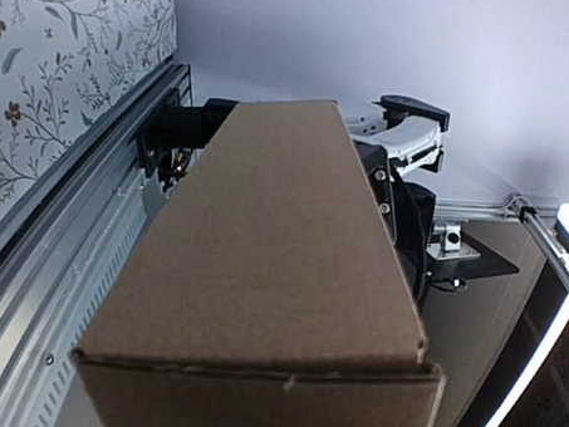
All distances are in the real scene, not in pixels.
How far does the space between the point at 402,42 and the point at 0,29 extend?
2.184ft

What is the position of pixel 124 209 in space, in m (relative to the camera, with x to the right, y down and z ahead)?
(-0.184, -0.005, 0.472)

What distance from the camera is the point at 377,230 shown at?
81 millimetres

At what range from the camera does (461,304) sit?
314.8cm

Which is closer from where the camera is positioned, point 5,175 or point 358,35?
point 5,175

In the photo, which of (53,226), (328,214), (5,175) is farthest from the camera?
(53,226)

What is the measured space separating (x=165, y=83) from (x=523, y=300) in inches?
133.02

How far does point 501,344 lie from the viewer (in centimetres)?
332.7

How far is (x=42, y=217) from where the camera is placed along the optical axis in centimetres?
30.6

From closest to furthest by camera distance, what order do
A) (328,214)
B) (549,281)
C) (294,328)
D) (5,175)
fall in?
(294,328) < (328,214) < (5,175) < (549,281)

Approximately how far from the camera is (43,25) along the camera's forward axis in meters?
0.275

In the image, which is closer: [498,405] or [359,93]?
[359,93]

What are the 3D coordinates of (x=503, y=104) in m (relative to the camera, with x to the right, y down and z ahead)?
(0.449, -0.223, 0.784)

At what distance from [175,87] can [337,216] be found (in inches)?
24.30

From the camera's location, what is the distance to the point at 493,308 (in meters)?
3.128

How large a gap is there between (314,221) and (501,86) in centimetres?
84.6

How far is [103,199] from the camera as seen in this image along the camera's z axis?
1.366 ft

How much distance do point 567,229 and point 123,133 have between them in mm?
941

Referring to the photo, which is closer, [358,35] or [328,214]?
[328,214]

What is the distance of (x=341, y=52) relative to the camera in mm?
728

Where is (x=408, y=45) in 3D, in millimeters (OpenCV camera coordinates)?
(229, -306, 722)

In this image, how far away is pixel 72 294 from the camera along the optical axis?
1.122 ft

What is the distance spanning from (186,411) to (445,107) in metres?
0.837
